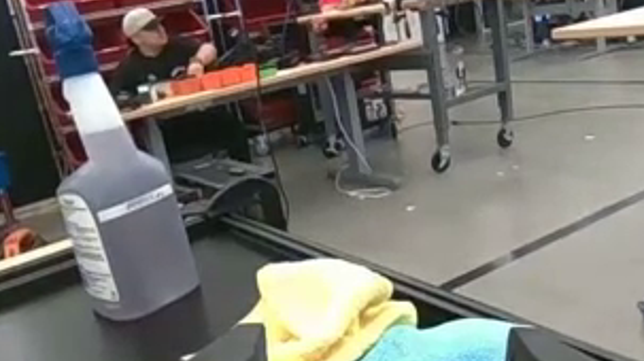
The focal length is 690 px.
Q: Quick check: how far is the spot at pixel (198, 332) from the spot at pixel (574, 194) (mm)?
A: Approximately 3016 mm.
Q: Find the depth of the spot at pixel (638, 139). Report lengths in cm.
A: Approximately 392.6 cm.
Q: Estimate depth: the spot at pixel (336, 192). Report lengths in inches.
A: Approximately 157.9 in.
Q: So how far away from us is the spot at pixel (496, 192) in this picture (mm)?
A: Approximately 3482 mm.
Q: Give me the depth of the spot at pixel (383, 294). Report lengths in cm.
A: Approximately 38.7 cm.
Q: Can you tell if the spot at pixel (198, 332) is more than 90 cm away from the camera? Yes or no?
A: No.
